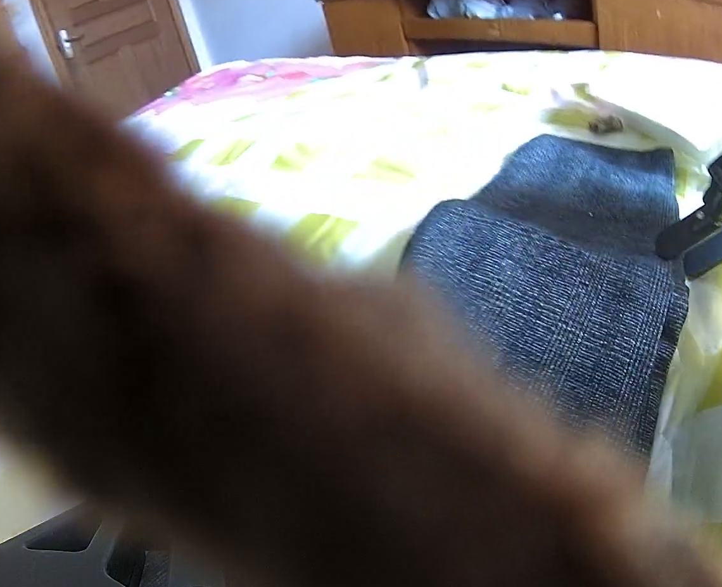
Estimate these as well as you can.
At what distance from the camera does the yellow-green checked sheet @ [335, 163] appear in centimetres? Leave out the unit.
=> 44.0
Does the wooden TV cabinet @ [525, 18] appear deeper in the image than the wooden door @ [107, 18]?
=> no
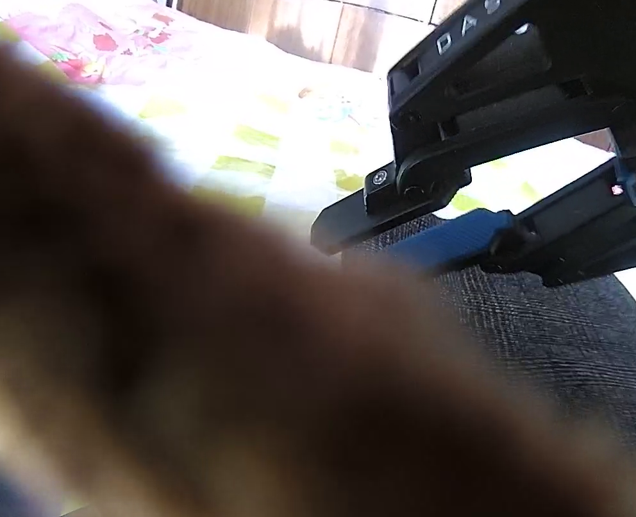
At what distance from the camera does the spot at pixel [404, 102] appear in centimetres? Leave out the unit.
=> 11.3
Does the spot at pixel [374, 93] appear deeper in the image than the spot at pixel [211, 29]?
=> no
